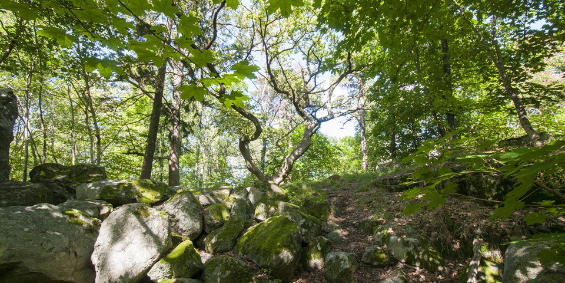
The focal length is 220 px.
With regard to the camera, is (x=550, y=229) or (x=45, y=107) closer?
(x=550, y=229)

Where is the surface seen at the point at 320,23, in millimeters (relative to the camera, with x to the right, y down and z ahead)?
(520, -1610, 2988)

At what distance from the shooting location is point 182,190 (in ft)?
20.5

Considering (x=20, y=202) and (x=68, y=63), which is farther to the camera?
(x=68, y=63)

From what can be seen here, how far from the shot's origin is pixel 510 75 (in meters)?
4.28

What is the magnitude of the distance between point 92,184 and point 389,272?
647 centimetres

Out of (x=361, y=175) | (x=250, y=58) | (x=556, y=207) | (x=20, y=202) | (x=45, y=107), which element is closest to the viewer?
(x=556, y=207)

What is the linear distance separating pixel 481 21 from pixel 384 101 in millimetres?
4567

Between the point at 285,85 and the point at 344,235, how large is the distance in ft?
20.4

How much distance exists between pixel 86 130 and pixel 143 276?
38.5 ft

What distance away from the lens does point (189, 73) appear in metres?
6.72

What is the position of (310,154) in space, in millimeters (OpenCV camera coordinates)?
(1825, 826, 14227)

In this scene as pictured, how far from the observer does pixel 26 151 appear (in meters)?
5.77

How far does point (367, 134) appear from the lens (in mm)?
16016

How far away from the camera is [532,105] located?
545 cm

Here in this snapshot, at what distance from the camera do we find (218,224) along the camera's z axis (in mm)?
4922

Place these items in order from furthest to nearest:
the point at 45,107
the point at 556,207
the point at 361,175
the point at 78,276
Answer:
1. the point at 45,107
2. the point at 361,175
3. the point at 78,276
4. the point at 556,207

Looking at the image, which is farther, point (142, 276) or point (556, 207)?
point (142, 276)

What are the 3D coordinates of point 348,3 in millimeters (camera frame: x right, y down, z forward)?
(704, -1482, 2340)

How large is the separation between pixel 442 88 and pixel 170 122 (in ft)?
28.5

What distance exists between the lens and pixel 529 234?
335cm

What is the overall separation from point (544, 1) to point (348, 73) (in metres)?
4.22

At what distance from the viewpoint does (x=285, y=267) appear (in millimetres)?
3689
